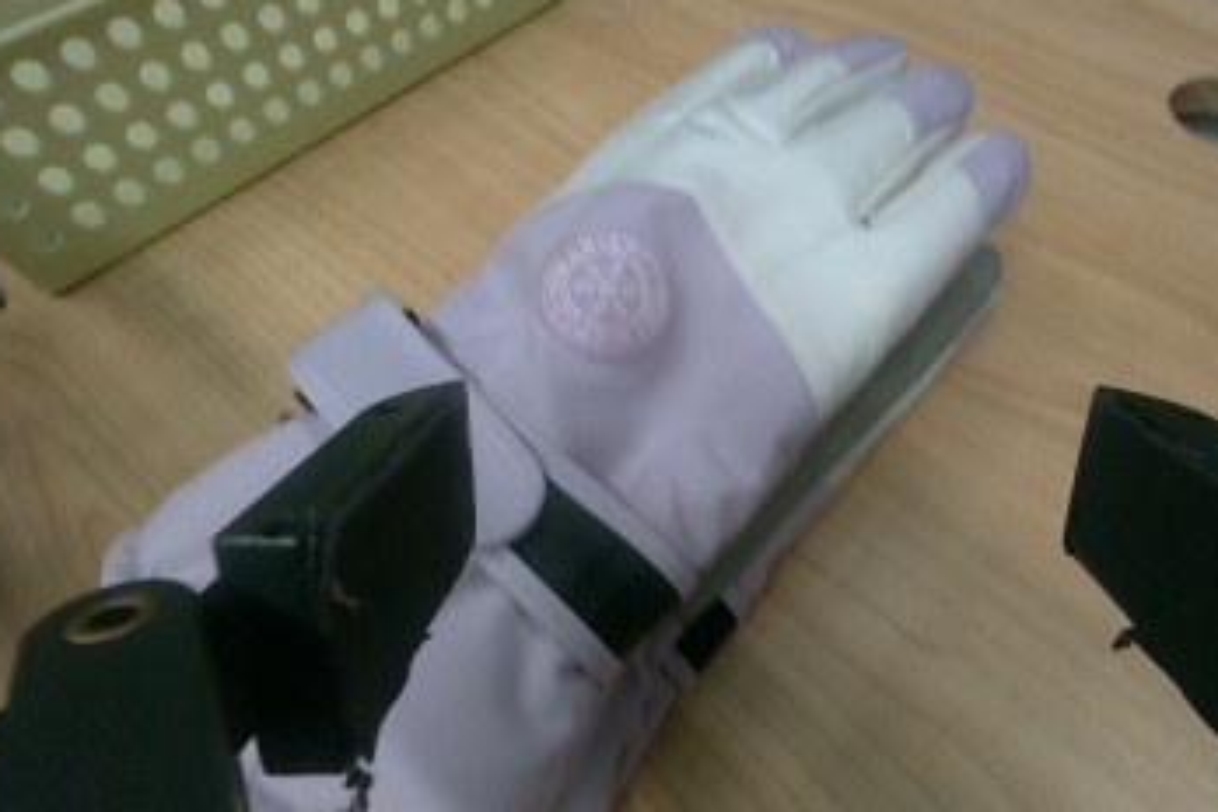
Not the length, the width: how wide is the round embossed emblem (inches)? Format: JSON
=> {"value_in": 1.1}
